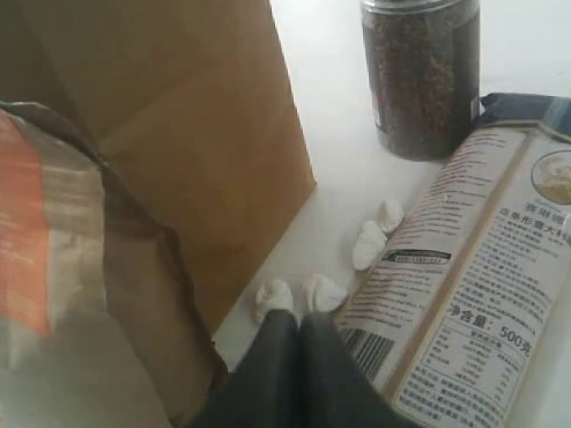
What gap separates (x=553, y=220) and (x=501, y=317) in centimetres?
6.8

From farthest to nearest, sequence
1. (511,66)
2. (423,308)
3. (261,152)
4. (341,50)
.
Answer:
(341,50)
(511,66)
(261,152)
(423,308)

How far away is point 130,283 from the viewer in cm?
20.7

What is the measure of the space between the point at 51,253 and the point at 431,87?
254 mm

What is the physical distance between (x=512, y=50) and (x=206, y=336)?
374 mm

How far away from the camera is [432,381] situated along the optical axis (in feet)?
0.800

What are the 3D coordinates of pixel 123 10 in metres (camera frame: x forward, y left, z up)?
(0.219, 0.062, 0.078)

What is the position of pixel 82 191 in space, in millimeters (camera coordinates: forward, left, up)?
(189, 66, 7)

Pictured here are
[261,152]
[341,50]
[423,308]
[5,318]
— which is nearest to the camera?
[5,318]

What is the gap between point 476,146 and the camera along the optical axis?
1.141 ft

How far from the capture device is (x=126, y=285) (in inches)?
8.09

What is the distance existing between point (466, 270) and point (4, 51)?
21.8 centimetres

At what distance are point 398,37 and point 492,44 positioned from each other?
0.198m

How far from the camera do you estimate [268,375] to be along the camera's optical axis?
0.293 feet

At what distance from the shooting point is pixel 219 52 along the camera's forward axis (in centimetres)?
27.1

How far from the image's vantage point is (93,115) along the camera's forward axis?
21.8cm

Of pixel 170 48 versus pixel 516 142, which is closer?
pixel 170 48

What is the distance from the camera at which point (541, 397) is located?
24.9 centimetres

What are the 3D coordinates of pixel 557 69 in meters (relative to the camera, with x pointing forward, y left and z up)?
(0.443, -0.214, 0.113)

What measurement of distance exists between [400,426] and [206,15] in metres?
0.221

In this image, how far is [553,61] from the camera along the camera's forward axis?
0.453m

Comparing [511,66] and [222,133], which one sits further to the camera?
[511,66]
